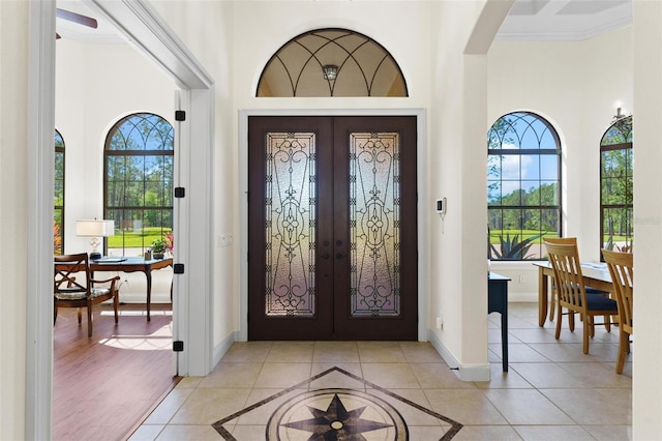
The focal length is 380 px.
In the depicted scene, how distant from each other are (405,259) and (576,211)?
348 cm

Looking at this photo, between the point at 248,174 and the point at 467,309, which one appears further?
the point at 248,174

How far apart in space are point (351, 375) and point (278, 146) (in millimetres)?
2411

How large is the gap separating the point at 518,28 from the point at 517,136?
1563 millimetres

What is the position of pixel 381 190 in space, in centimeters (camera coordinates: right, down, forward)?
(54, -32, 409)

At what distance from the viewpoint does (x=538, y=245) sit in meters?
6.02

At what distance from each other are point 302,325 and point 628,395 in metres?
2.81

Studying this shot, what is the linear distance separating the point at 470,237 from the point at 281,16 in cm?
303

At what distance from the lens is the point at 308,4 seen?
4.05m

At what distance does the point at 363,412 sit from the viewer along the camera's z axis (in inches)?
101

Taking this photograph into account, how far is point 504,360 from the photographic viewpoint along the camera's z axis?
3.22m

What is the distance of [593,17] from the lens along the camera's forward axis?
532 centimetres

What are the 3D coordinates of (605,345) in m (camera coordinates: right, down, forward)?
(2.84, 1.29, 3.92)

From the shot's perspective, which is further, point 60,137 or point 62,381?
point 60,137

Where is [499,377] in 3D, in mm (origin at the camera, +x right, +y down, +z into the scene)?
(1380, 1287, 3113)

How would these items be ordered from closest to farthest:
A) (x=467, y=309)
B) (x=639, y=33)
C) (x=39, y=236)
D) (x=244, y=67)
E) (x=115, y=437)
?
(x=639, y=33) → (x=39, y=236) → (x=115, y=437) → (x=467, y=309) → (x=244, y=67)

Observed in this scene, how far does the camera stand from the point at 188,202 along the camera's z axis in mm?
3146

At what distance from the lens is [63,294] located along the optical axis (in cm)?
432

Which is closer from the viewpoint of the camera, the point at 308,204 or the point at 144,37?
the point at 144,37

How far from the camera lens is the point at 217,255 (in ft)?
11.3

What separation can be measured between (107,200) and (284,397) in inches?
183

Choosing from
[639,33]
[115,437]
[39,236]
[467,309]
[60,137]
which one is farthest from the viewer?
[60,137]

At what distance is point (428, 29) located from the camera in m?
4.05
